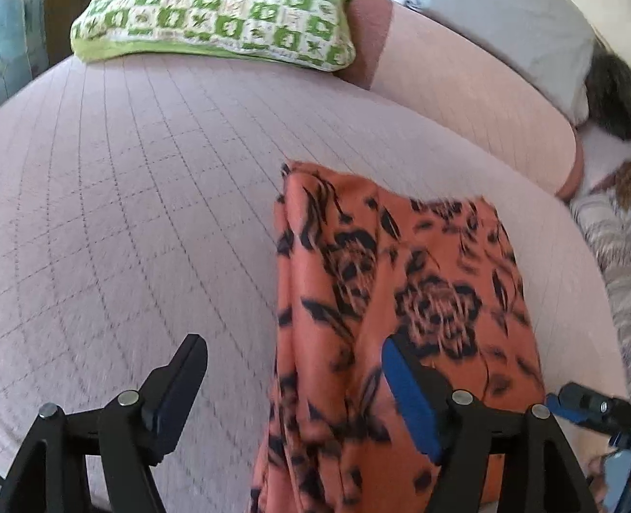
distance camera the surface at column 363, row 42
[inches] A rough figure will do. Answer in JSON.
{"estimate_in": 19}
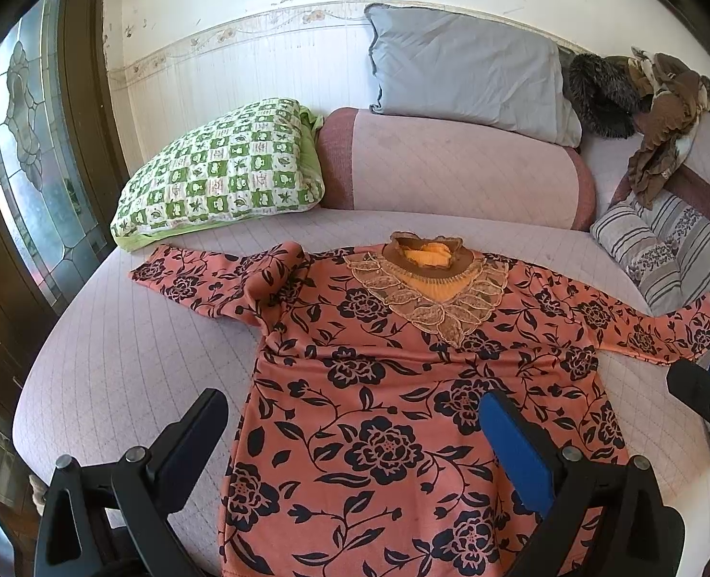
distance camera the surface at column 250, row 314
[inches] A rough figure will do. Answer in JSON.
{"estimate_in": 13}
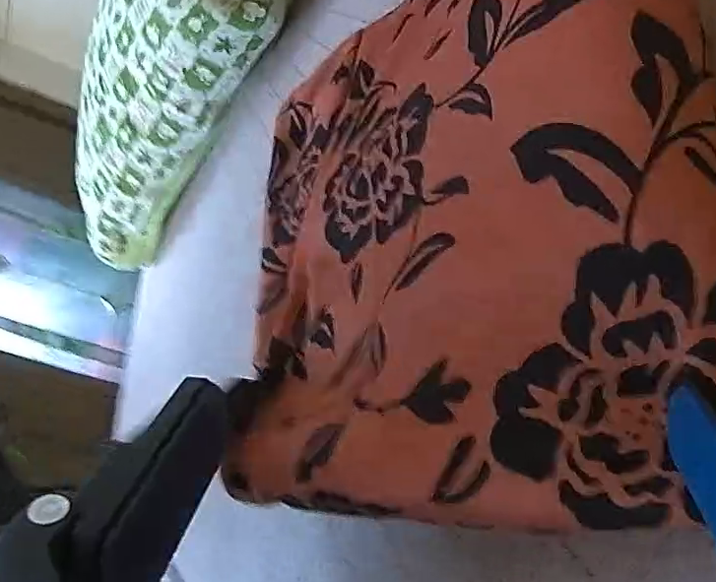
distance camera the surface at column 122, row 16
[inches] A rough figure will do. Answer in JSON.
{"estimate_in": 25}
